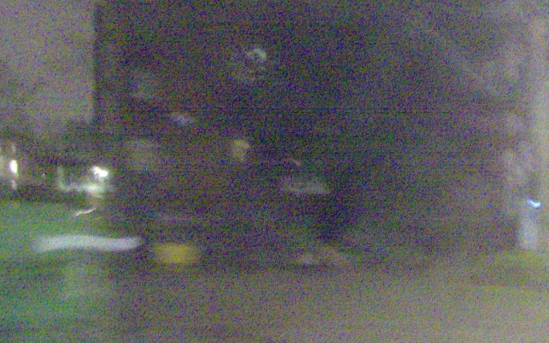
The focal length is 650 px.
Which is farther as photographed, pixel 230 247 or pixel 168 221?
pixel 168 221

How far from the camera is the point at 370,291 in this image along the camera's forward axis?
10937 mm

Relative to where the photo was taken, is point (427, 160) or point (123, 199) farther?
point (123, 199)

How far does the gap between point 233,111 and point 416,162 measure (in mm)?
4521

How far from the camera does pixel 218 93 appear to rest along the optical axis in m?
19.2

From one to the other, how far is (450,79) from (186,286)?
8.44m

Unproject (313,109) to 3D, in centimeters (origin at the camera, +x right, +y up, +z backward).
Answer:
(89, 131, -1450)

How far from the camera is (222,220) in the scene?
18704 millimetres

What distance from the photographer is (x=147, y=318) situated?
8793 mm

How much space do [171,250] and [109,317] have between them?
6395 millimetres

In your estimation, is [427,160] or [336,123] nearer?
[336,123]

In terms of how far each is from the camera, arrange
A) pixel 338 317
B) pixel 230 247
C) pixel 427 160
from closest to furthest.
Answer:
pixel 338 317 < pixel 427 160 < pixel 230 247

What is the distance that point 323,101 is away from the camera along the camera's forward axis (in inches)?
558

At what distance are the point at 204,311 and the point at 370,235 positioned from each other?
720 cm

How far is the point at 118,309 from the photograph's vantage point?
952 cm

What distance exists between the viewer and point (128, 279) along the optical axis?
12.7 meters

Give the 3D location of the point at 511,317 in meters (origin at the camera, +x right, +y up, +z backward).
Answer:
(3.21, -1.91, -8.43)

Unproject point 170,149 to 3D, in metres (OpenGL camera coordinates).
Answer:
(-3.32, 0.69, -22.14)

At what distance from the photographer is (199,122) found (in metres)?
22.3

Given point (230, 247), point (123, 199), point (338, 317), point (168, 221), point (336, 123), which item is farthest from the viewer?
point (123, 199)

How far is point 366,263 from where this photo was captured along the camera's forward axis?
50.0 ft

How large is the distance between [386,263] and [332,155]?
2824mm

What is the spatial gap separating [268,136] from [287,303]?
5.93 meters
